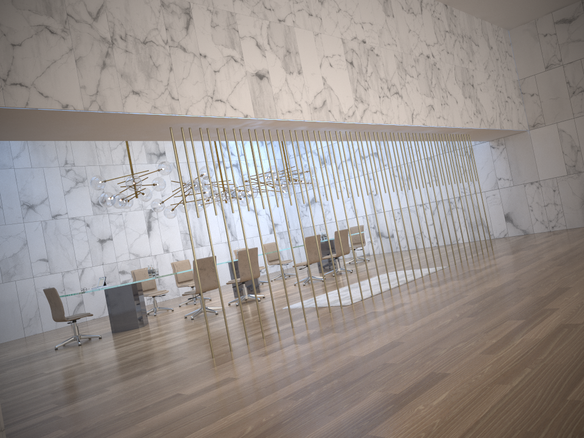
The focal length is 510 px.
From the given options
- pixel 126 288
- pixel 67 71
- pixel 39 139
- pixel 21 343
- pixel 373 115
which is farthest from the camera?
pixel 21 343

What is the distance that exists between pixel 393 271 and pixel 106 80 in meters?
6.84

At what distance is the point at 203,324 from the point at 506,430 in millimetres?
5905

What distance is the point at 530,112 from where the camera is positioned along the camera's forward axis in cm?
1222

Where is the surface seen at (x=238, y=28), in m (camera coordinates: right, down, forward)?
(-0.62, -2.21, 5.86)

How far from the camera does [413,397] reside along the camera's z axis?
3.06 m

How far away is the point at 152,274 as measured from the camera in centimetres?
947

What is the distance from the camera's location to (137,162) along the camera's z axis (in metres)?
13.6

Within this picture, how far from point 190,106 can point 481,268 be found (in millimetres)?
5324

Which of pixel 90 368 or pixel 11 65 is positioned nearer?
pixel 11 65

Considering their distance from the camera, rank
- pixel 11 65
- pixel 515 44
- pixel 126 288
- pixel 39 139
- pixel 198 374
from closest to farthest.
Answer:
pixel 11 65, pixel 198 374, pixel 39 139, pixel 126 288, pixel 515 44

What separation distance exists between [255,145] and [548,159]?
881 centimetres

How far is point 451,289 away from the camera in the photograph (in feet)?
21.8

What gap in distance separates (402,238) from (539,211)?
396 cm

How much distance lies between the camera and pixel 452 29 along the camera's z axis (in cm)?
1005

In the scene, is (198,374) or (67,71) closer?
(67,71)

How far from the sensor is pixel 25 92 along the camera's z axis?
4.06 metres

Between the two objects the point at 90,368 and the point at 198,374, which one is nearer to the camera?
the point at 198,374

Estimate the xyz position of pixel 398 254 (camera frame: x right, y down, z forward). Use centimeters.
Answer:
(299, 99, 1423)

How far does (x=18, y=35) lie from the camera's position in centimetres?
409

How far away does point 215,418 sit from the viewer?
11.0 ft

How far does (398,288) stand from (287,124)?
3.02 meters

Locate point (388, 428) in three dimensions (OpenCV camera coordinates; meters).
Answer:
(0.51, 1.11, 2.68)
